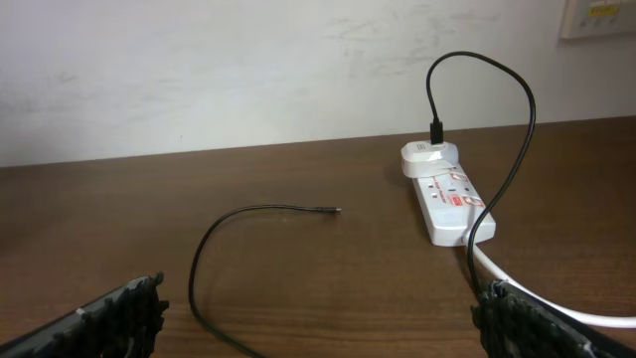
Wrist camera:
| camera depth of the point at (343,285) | 0.31 m |
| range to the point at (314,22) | 0.53 m |
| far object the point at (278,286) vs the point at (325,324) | the point at (278,286) |
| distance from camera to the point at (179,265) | 0.37 m |
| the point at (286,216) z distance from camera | 0.43 m |
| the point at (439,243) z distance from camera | 0.34 m |
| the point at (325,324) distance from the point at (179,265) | 0.19 m |
